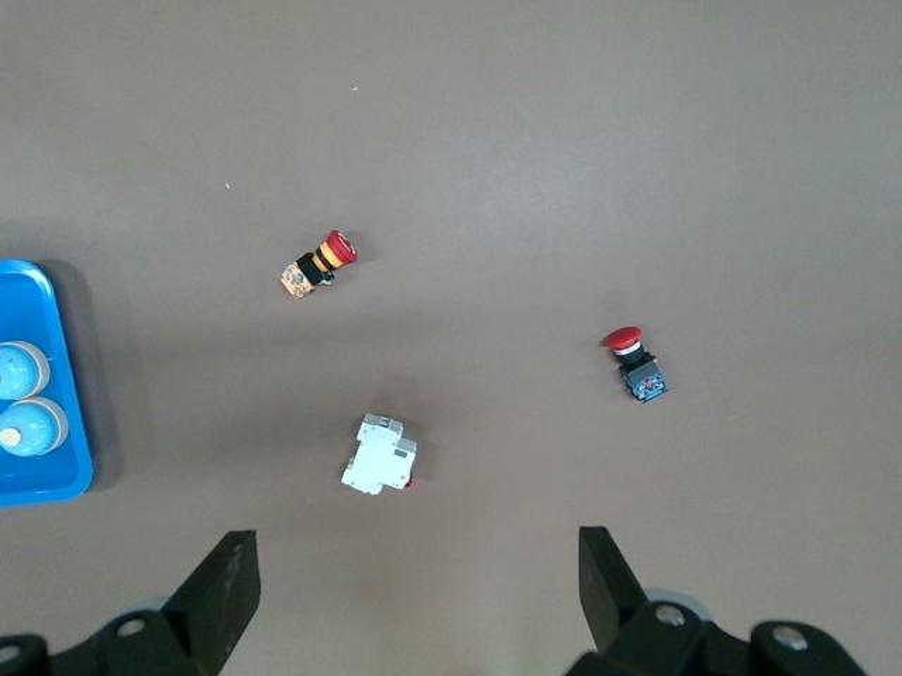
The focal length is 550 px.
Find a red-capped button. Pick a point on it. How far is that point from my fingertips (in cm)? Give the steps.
Where the fingertips would meet: pixel (418, 538), depth ≈ 16.4 cm
Red-capped button: pixel (625, 337), depth ≈ 57.8 cm
Forward = object depth - fingertip depth = 57.8 - 16.4 = 41.4 cm
Right of the fingertips ≈ 19.2 cm
Down from the fingertips ≈ -6.3 cm
Total distance = sqrt(forward^2 + right^2 + down^2) = sqrt(41.4^2 + 19.2^2 + (-6.3)^2) = 46.1 cm
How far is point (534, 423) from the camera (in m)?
0.619
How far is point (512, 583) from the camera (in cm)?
65.3
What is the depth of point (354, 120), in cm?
56.1
